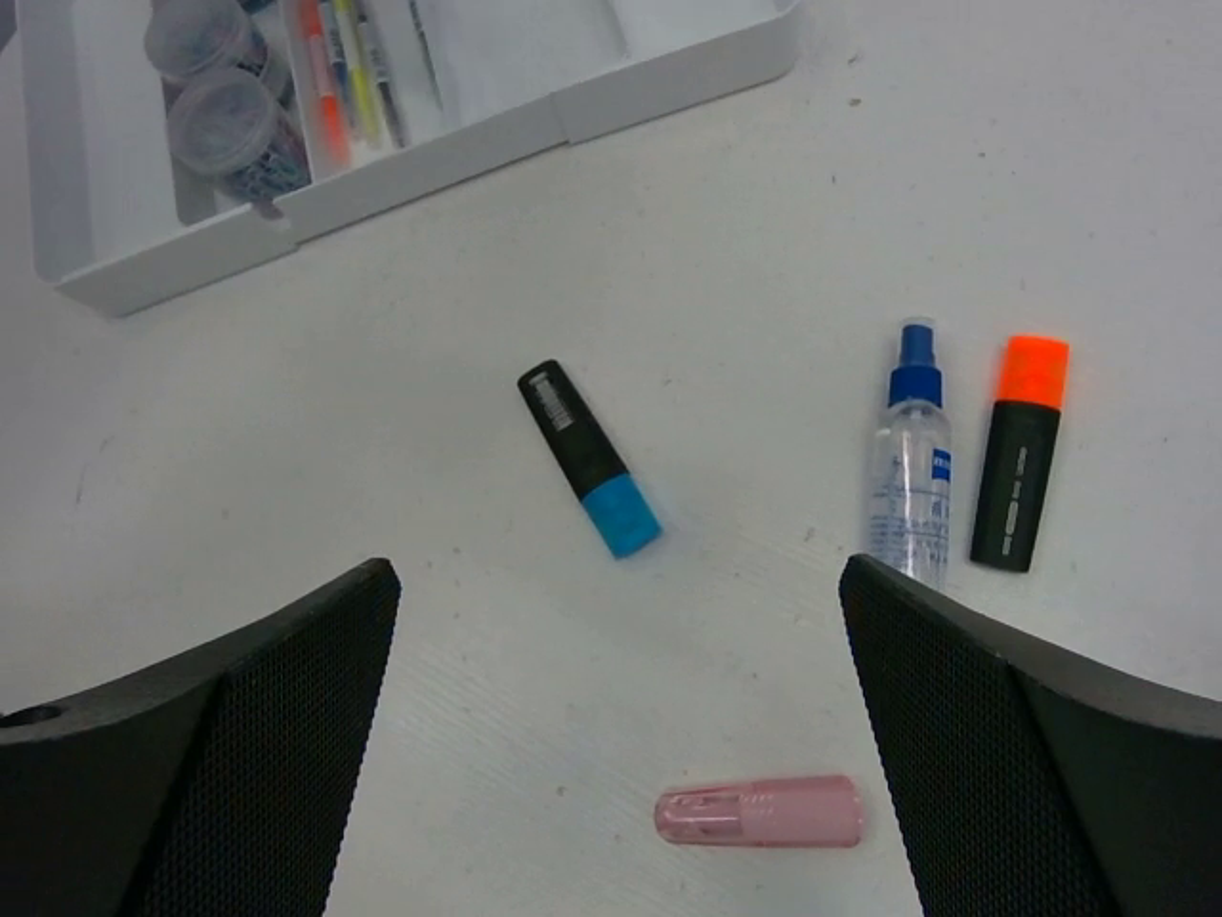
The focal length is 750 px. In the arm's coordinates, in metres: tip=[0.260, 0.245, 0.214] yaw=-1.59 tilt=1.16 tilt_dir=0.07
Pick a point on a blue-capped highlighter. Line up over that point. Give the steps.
Blue-capped highlighter: at (596, 472)
Going straight down, the gripper lands at: (709, 629)
Error right in the image ≈ -0.049 m
Error up in the image ≈ 0.071 m
Image right, in the arm's axes = (cos(yaw), sin(yaw)) = (cos(-1.59), sin(-1.59)) = (-0.019, -1.000)
Image up, in the arm's axes = (-sin(yaw), cos(yaw)) = (1.000, -0.019)
Move = error right * image right + error up * image up = -0.049 * (-0.019, -1.000) + 0.071 * (1.000, -0.019) = (0.072, 0.048) m
Target = tip + move = (0.260, 0.245) + (0.072, 0.048) = (0.332, 0.293) m
Distance to move = sqrt(0.072^2 + 0.048^2) = 0.087 m
Lined up before moving (within 0.02 m)? 0.087 >= 0.02, so no
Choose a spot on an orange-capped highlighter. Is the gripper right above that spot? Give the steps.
Orange-capped highlighter: at (1024, 425)
Going straight down, the gripper lands at: (709, 629)
Error right in the image ≈ 0.141 m
Error up in the image ≈ 0.084 m
Image right, in the arm's axes = (cos(yaw), sin(yaw)) = (cos(-1.59), sin(-1.59)) = (-0.019, -1.000)
Image up, in the arm's axes = (-sin(yaw), cos(yaw)) = (1.000, -0.019)
Move = error right * image right + error up * image up = 0.141 * (-0.019, -1.000) + 0.084 * (1.000, -0.019) = (0.081, -0.143) m
Target = tip + move = (0.260, 0.245) + (0.081, -0.143) = (0.341, 0.102) m
Distance to move = sqrt(0.081^2 + (-0.143)^2) = 0.164 m
Lined up (within 0.02 m)? 0.164 >= 0.02, so no
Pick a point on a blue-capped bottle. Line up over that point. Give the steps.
Blue-capped bottle: at (909, 472)
Going straight down, the gripper lands at: (709, 629)
Error right in the image ≈ 0.089 m
Error up in the image ≈ 0.062 m
Image right, in the arm's axes = (cos(yaw), sin(yaw)) = (cos(-1.59), sin(-1.59)) = (-0.019, -1.000)
Image up, in the arm's axes = (-sin(yaw), cos(yaw)) = (1.000, -0.019)
Move = error right * image right + error up * image up = 0.089 * (-0.019, -1.000) + 0.062 * (1.000, -0.019) = (0.060, -0.090) m
Target = tip + move = (0.260, 0.245) + (0.060, -0.090) = (0.320, 0.155) m
Distance to move = sqrt(0.060^2 + (-0.090)^2) = 0.108 m
Lined up before moving (within 0.02 m)? 0.108 >= 0.02, so no
